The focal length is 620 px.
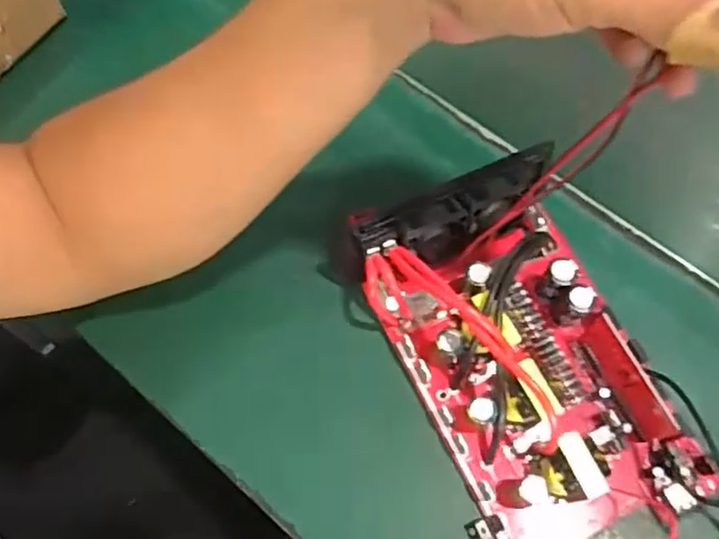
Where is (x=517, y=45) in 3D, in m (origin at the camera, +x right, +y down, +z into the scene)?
(0.144, -0.199, 0.587)

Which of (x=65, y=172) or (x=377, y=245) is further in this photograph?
(x=377, y=245)

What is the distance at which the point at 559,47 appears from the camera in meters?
0.578

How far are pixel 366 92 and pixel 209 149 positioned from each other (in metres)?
0.077

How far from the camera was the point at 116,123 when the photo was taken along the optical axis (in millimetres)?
305

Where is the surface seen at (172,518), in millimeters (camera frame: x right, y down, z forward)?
(-147, 199, 479)

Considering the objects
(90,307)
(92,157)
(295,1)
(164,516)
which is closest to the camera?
(295,1)

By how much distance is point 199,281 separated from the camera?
0.400 m

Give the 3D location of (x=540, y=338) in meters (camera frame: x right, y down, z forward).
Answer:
(0.105, 0.041, 0.354)

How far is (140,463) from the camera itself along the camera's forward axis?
1.663ft

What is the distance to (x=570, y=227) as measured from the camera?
412 millimetres

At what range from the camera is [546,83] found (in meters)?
0.608

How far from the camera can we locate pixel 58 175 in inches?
12.39

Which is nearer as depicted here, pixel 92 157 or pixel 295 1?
pixel 295 1

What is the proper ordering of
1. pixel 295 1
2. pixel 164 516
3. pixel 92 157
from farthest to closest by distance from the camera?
pixel 164 516 → pixel 92 157 → pixel 295 1

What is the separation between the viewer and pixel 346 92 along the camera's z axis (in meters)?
0.270

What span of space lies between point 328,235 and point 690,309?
9.16 inches

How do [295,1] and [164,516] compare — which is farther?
[164,516]

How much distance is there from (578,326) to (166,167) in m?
0.245

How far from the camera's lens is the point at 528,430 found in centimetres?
34.3

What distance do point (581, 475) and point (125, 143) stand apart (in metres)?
0.276

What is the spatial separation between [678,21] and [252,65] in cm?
15.8

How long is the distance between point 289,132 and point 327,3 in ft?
0.207
